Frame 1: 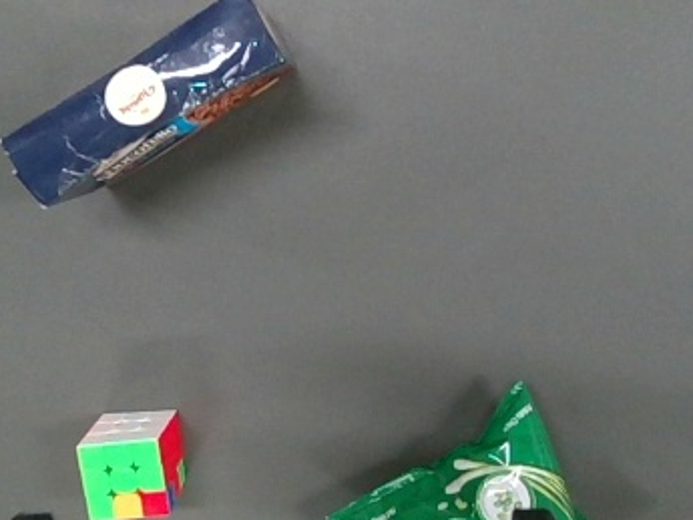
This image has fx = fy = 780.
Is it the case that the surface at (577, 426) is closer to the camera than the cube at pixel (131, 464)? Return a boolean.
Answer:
false
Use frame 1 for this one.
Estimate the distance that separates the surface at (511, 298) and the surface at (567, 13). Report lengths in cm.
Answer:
17.9
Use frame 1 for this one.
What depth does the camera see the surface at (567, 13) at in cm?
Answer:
46.4
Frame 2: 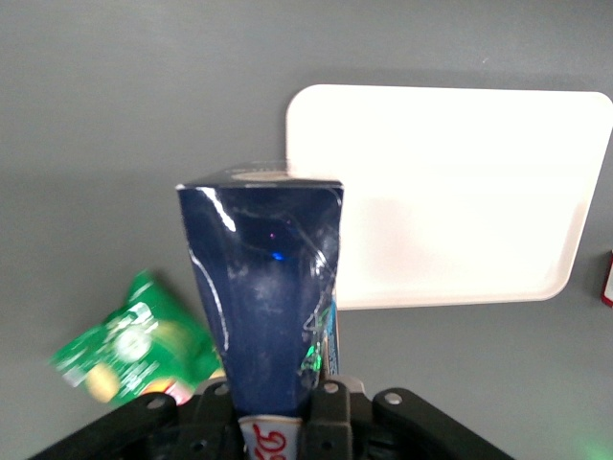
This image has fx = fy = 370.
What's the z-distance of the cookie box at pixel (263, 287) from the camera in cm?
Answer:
8.8
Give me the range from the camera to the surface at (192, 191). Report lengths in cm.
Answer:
8.2
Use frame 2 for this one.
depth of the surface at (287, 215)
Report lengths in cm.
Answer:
8.4
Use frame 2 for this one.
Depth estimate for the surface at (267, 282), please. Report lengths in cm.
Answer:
8.7
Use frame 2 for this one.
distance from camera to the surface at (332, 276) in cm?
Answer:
9.2
